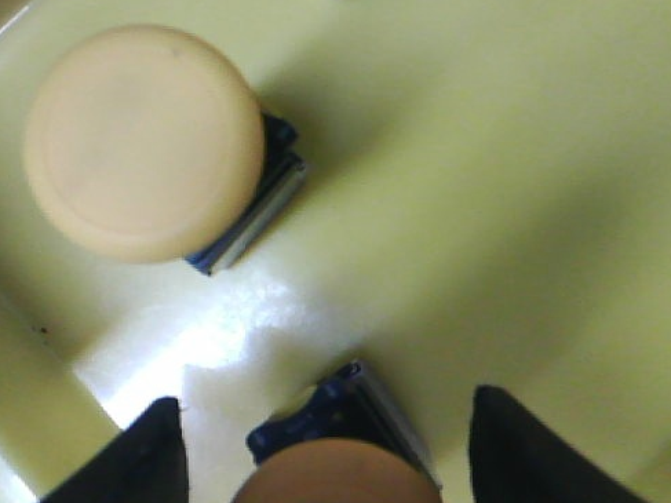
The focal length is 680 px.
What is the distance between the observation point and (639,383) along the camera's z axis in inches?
7.10

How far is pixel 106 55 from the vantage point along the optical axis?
0.350 feet

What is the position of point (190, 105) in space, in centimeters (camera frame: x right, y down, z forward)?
(-2.3, -2.3, 10.7)

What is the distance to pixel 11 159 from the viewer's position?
7.32 inches

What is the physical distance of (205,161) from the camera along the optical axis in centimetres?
10.6

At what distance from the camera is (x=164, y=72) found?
4.21 inches

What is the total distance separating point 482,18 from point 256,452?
0.410ft

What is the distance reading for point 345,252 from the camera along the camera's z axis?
0.601 ft

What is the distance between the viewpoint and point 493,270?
0.18 m

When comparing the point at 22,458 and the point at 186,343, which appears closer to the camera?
the point at 22,458

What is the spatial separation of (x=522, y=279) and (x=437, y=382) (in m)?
0.04

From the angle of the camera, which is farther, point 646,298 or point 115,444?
point 646,298

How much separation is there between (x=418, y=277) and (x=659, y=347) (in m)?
0.07

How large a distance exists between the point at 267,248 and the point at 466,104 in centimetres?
6.6

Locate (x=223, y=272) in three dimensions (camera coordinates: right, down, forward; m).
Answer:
(-0.030, 0.006, 0.184)

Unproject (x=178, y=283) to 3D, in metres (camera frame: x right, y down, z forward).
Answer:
(-0.043, 0.009, 0.184)

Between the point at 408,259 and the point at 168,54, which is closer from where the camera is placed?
the point at 168,54

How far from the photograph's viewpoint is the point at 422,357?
182mm

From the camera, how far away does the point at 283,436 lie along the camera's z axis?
13.5cm

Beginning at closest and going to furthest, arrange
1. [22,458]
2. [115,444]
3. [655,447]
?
[115,444]
[22,458]
[655,447]

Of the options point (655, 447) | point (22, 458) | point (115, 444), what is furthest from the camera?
point (655, 447)
